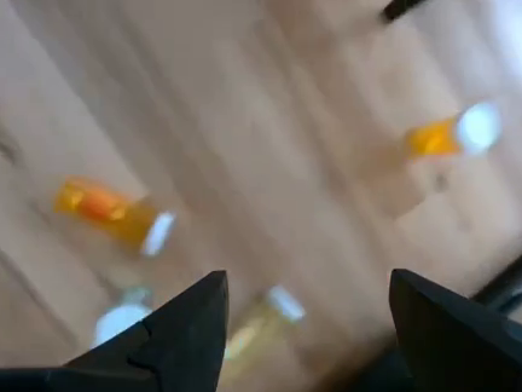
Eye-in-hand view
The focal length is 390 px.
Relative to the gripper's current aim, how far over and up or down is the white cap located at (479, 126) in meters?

0.106 right and 0.026 up

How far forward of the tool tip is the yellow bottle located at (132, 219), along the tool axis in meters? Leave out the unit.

0.136

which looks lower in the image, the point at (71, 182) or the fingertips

the fingertips

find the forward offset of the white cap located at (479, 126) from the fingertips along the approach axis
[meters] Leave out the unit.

0.134

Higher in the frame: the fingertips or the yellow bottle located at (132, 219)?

the yellow bottle located at (132, 219)

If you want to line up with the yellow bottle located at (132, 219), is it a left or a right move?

left

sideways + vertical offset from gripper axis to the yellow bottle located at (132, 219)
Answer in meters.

0.103 left and 0.032 down

